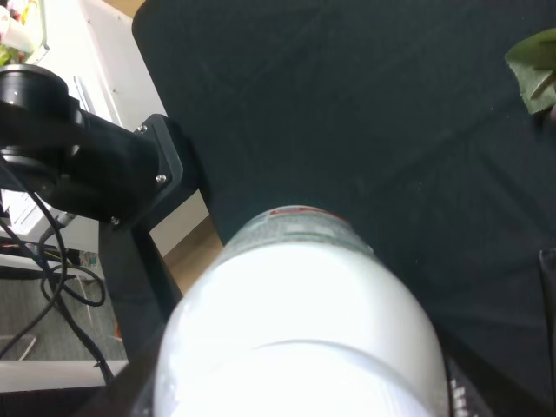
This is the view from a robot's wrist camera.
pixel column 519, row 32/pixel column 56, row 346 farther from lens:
pixel column 56, row 346
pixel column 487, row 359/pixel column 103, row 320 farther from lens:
pixel column 103, row 320
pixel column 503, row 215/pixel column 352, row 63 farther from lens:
pixel column 352, row 63
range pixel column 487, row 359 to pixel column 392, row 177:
14.9 cm
